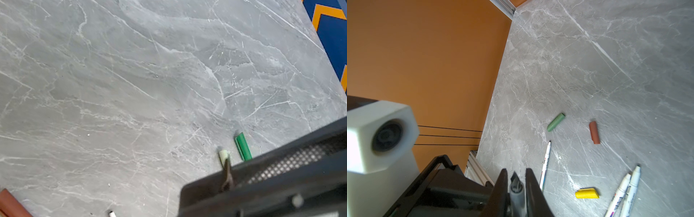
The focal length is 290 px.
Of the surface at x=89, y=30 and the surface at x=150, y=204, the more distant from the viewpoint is the surface at x=89, y=30.
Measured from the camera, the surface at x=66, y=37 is 13.8 inches away.
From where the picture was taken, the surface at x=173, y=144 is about 14.1 inches away.
